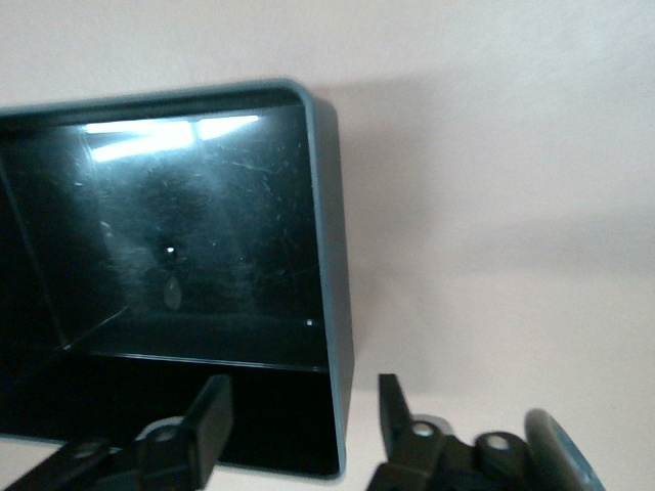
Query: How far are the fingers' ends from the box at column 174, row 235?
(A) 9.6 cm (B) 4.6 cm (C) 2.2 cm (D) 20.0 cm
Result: D
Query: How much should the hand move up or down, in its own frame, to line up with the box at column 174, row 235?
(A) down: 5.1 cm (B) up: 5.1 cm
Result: B
